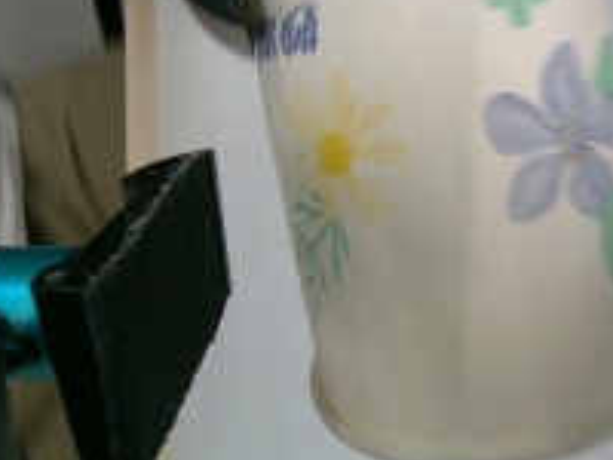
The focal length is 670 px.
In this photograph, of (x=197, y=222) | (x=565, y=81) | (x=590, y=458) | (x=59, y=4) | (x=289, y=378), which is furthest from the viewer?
(x=59, y=4)

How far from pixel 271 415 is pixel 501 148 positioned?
151 mm

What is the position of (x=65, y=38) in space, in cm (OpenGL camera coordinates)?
(-37.9, 30.9, -113.9)

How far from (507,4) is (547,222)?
2.7 centimetres

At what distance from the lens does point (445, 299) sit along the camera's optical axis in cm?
7.5

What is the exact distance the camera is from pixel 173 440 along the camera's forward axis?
0.687 feet

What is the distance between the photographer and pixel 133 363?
0.271 feet

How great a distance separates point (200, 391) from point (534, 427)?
0.501 feet

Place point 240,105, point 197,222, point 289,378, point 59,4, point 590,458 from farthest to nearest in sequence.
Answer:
point 59,4
point 240,105
point 289,378
point 590,458
point 197,222

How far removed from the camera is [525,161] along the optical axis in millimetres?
79

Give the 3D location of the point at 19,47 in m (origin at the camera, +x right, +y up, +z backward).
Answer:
(-0.451, 0.293, -1.147)

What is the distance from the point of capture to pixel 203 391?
214 mm

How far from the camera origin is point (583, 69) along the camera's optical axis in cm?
7.7

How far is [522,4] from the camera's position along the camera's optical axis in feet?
0.231

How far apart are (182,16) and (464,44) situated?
226 mm

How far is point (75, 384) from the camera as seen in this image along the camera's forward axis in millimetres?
77

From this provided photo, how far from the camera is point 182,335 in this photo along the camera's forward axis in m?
0.096

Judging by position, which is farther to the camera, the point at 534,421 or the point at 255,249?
the point at 255,249

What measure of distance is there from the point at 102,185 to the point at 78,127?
0.041m

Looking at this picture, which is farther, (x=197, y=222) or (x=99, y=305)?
(x=197, y=222)

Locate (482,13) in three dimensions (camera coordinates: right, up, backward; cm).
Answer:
(1.9, 2.4, -7.0)

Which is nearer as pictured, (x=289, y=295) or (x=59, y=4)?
(x=289, y=295)

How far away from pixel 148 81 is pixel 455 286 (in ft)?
0.710
